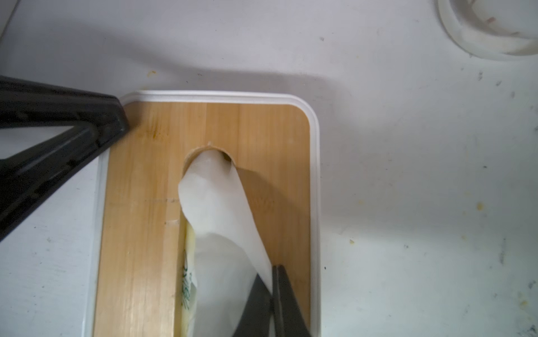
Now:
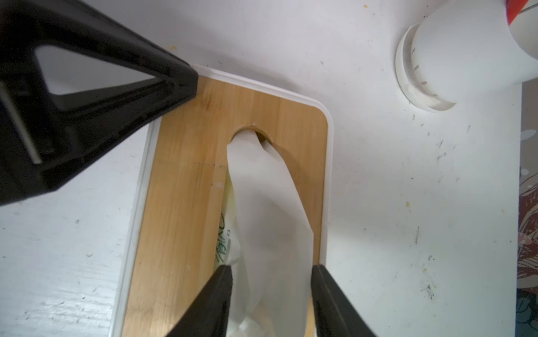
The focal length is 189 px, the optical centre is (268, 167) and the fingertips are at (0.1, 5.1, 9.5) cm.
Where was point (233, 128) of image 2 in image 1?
[185, 154]
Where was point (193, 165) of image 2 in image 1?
[144, 203]
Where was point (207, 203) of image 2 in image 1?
[161, 244]
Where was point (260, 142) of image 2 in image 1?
[222, 163]
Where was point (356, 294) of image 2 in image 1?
[397, 333]
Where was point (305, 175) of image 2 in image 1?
[282, 196]
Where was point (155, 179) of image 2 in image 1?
[108, 223]
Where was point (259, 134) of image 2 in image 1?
[223, 153]
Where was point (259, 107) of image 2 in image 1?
[214, 122]
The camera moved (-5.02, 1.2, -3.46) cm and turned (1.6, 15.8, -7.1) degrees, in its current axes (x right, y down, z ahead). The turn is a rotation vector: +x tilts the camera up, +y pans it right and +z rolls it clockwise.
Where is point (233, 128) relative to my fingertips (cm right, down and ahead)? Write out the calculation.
In image 1: (185, 154)
Lens distortion: small
Without the rotation = (185, 154) rotated by (-1.6, -15.8, 7.1) degrees = (115, 142)
Disparity in x = 115 - 233 = -118 px
Pixels from centre = 115 - 268 = -153 px
Depth = (focal length * move right - pixels from centre * move ahead) / disparity = (189 * (-5.02) - (-153) * (-3.46)) / (-118) = (-948.78 - 529.38) / (-118) = -1478.16 / (-118) = 12.5 cm
Right of the camera: about -2.3 cm
Down from the camera: about -2.4 cm
From the fingertips = (right, down, depth) - fingertips = (-2.3, -2.4, 12.5) - (0.1, 5.1, 9.5) = (-2.4, -7.5, 3.0) cm
If I closed now, would that point be between the fingertips? no
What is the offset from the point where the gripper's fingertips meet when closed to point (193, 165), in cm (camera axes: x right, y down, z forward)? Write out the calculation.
In image 1: (144, 203)
Lens distortion: small
Without the rotation = (144, 203) rotated by (-1.6, -15.8, 7.1) degrees = (44, 195)
Disparity in x = 44 - 193 = -149 px
Pixels from centre = 44 - 268 = -224 px
Depth = (focal length * move right - pixels from centre * move ahead) / disparity = (189 * (-5.02) - (-224) * (-3.46)) / (-149) = (-948.78 - 775.04) / (-149) = -1723.82 / (-149) = 11.6 cm
Right of the camera = (x - centre x) * depth / focal length = (193 - 268) * 11.6 / 189 = -4.6 cm
Down from the camera = (y - centre y) * depth / focal length = (165 - 167) * 11.6 / 189 = -0.1 cm
From the fingertips = (right, down, depth) - fingertips = (-4.6, -0.1, 11.6) - (0.1, 5.1, 9.5) = (-4.7, -5.2, 2.1) cm
If I closed now, would that point be between the fingertips? no
